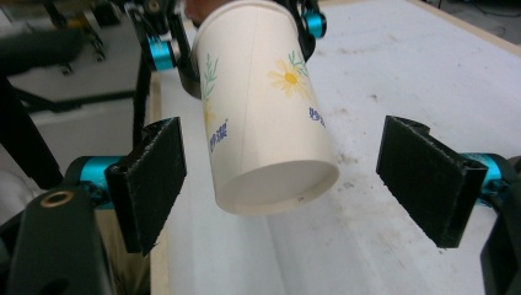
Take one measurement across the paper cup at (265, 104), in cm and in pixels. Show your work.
True size ≈ 4.9 cm
Edges: (204, 115), (313, 97)
Size in the image = sqrt((313 - 204)^2 + (115 - 97)^2) = 110 px
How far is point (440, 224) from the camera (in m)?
0.07
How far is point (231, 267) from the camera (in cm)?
19.8
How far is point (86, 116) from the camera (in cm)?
130.1
